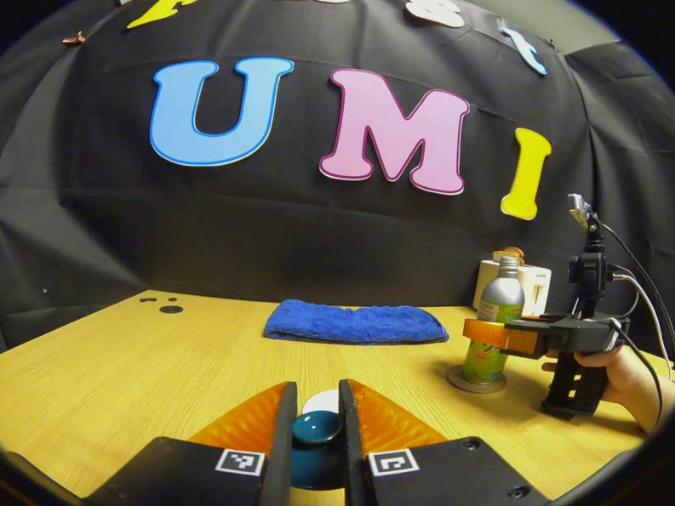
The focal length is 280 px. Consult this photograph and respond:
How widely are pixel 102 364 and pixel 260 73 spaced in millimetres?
705

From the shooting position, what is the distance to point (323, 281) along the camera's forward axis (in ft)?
2.159

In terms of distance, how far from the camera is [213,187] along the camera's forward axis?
0.547 m

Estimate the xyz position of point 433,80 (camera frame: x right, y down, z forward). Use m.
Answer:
(0.267, -0.525, 0.561)

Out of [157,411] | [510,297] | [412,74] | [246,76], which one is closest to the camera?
[157,411]

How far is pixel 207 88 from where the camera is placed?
1.539 feet

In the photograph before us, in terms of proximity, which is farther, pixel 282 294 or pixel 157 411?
pixel 282 294

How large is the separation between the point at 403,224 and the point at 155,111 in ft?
2.224

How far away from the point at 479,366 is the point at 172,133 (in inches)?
29.99

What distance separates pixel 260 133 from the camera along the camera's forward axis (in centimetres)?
52.7

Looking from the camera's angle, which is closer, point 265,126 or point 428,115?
point 265,126

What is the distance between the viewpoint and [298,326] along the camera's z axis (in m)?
0.475

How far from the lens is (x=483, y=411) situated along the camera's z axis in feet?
0.785

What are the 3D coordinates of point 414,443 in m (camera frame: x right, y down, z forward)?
(0.028, 0.073, 0.069)

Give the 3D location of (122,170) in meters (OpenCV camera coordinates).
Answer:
(-0.506, -0.234, 0.476)

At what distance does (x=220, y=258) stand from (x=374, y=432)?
0.602 metres

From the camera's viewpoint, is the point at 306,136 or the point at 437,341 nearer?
the point at 437,341

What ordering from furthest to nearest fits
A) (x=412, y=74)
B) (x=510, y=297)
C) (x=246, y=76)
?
(x=412, y=74)
(x=246, y=76)
(x=510, y=297)

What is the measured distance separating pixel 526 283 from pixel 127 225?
0.984 meters

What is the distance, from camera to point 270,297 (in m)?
0.652

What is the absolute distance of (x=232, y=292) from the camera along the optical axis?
634mm

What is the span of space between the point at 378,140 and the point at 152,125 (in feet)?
1.729

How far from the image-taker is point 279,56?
48.5 cm
